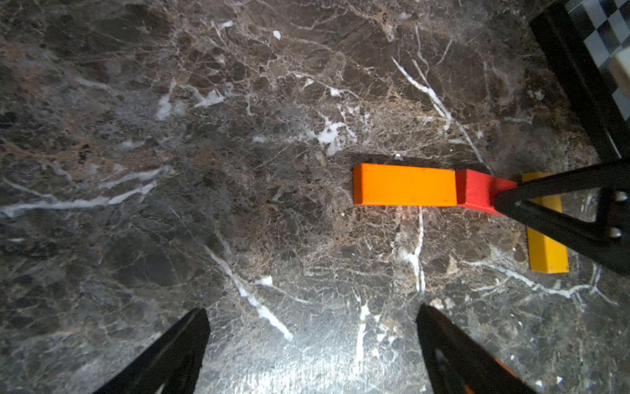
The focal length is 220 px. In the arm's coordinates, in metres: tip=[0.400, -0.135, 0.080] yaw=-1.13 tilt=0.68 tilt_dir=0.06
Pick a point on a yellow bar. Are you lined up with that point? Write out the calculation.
Yellow bar: pixel (548, 252)
Going straight down, the gripper lands at: (284, 282)
Offset right in the picture ≈ 0.249 m
Offset up in the picture ≈ 0.013 m
Picture right, in the arm's axes = (cos(yaw), sin(yaw)) = (cos(-1.13), sin(-1.13)) = (0.427, -0.904)
Picture up, in the arm's axes = (-sin(yaw), cos(yaw)) = (0.904, 0.427)
Move = offset right × picture right + offset up × picture up = 0.249 × (0.427, -0.904) + 0.013 × (0.904, 0.427) = (0.118, -0.220) m
Goal = tip + move = (0.400, -0.135) + (0.118, -0.220) = (0.518, -0.355) m
Length of the move = √(0.118² + (-0.220)²) = 0.250 m
Lined up (within 0.02 m)? 0.250 ≥ 0.02, so no
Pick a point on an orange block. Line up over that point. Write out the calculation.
Orange block: pixel (386, 185)
Going straight down, the gripper lands at: (284, 282)
Offset right in the picture ≈ 0.074 m
Offset up in the picture ≈ 0.066 m
Picture right, in the arm's axes = (cos(yaw), sin(yaw)) = (cos(-1.13), sin(-1.13)) = (0.427, -0.904)
Picture up, in the arm's axes = (-sin(yaw), cos(yaw)) = (0.904, 0.427)
Move = offset right × picture right + offset up × picture up = 0.074 × (0.427, -0.904) + 0.066 × (0.904, 0.427) = (0.091, -0.039) m
Goal = tip + move = (0.400, -0.135) + (0.091, -0.039) = (0.491, -0.174) m
Length of the move = √(0.091² + (-0.039)²) = 0.099 m
Lined up before the move (within 0.02 m)? 0.099 ≥ 0.02, so no
